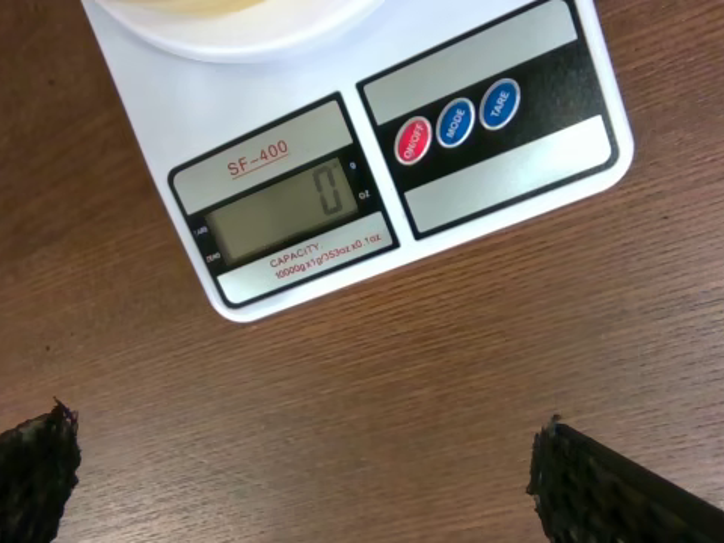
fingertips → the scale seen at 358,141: 0.105 metres
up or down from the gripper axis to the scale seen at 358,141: up
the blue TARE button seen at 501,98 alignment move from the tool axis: right: 0.060 metres and up: 0.054 metres
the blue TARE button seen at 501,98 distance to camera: 0.154 metres
